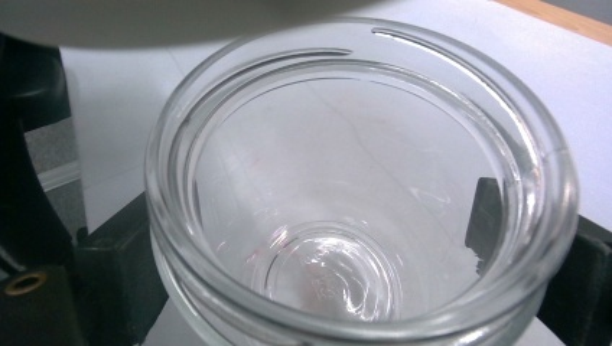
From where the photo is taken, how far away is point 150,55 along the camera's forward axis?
0.341 metres

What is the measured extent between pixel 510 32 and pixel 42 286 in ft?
1.500

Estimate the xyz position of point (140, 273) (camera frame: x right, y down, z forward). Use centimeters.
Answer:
(-3.5, 2.2, 6.7)

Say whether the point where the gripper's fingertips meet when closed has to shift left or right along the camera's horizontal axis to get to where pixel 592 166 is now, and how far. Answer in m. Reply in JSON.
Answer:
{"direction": "right", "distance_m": 0.204}

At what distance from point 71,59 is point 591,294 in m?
0.440

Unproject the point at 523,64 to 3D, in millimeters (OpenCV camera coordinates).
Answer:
(226, -114, 321)

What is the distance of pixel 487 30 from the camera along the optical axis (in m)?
0.364

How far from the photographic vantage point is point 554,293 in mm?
72

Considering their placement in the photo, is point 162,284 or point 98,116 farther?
point 98,116

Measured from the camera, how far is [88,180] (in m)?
0.234

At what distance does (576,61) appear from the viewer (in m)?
0.324

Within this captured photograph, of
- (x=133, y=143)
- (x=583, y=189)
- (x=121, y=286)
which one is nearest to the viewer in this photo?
(x=121, y=286)

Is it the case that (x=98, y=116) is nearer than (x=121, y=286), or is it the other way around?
(x=121, y=286)

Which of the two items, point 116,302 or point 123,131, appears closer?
point 116,302

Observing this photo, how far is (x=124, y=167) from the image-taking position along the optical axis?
0.242 metres

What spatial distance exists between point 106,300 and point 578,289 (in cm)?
9.8

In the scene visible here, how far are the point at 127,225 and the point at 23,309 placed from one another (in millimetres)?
21

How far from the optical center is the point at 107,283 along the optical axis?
0.061m

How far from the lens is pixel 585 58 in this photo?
32.7cm

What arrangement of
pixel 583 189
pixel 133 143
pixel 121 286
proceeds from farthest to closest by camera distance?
pixel 133 143
pixel 583 189
pixel 121 286

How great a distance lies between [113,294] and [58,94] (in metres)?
0.333

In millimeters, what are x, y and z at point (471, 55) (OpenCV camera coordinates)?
(174, -124, 325)

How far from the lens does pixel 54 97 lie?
0.997ft

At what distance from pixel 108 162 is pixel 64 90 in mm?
126

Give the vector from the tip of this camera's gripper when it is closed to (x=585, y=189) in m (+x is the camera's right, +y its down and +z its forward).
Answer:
(0.187, 0.003, 0.105)

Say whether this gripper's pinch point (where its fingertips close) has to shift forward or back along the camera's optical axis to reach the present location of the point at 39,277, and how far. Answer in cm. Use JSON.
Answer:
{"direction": "back", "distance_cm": 5.5}

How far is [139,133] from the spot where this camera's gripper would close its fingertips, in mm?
220
